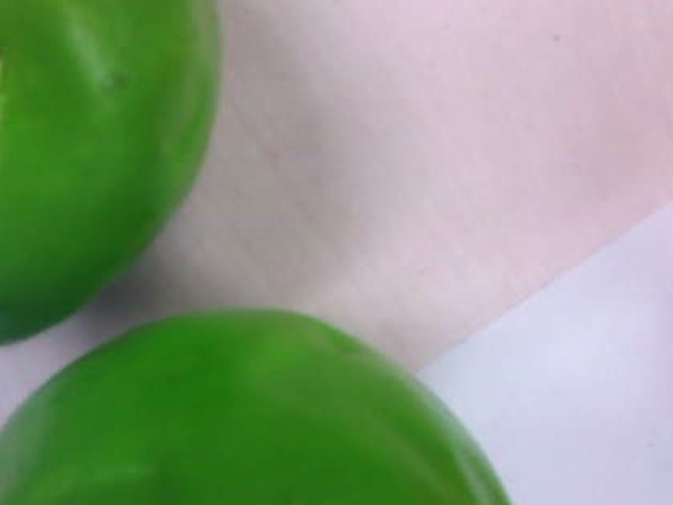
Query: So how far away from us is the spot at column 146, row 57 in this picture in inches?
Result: 3.1 in.
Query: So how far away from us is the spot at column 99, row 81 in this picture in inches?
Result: 3.0 in.
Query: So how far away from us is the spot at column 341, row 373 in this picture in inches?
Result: 3.6 in.
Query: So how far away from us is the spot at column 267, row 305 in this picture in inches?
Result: 5.8 in.
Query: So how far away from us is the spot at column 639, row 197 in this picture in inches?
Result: 5.9 in.
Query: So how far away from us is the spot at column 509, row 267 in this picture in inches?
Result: 5.9 in.
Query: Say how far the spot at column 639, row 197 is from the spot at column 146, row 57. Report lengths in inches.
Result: 4.3 in.
